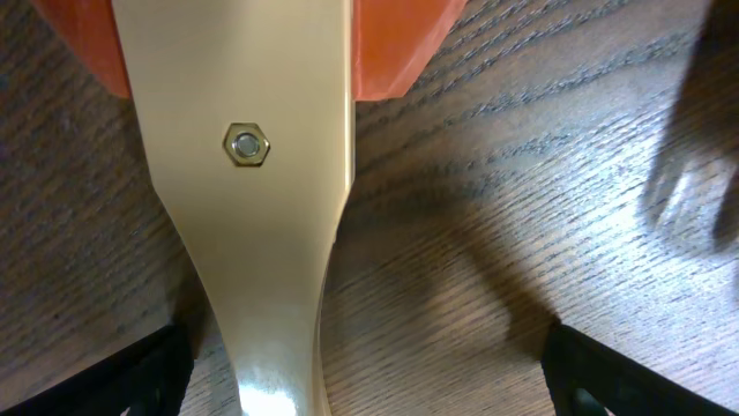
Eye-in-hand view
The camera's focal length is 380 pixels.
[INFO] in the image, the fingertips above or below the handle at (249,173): Below
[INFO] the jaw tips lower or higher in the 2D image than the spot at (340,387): Higher
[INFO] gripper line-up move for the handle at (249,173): Left 2.0 cm, up 5.0 cm
